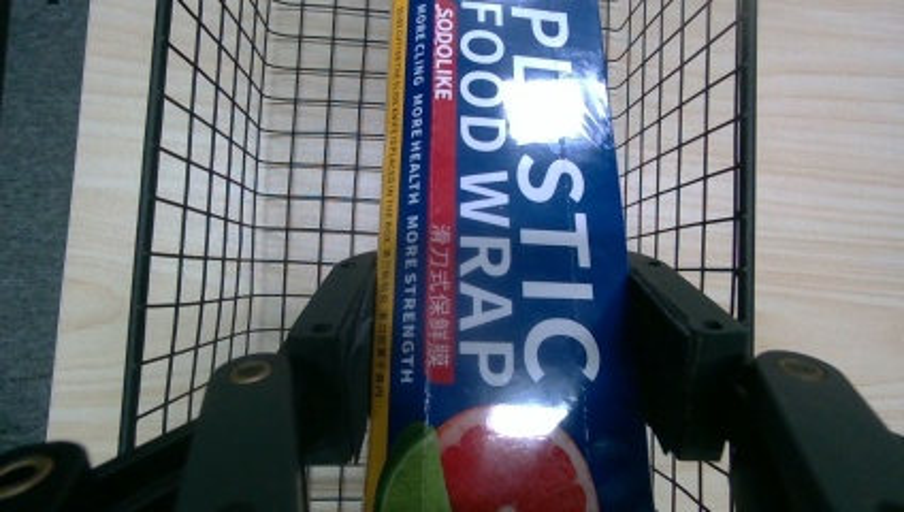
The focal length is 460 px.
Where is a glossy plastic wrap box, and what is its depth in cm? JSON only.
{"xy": [506, 425], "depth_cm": 6.8}
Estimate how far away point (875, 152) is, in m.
0.209
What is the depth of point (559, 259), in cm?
7.9
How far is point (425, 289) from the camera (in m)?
0.075
